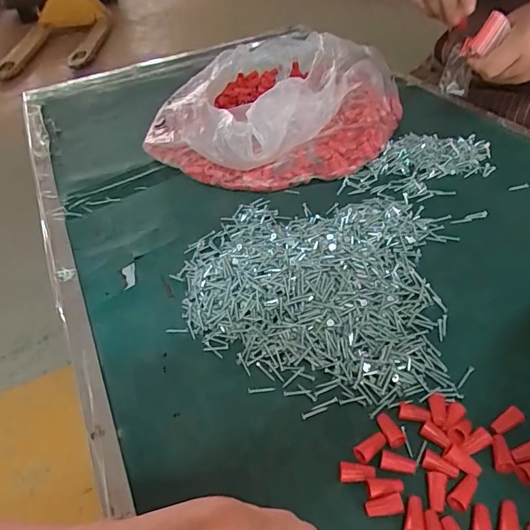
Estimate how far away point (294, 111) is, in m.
0.603
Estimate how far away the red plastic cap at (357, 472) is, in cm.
30.3
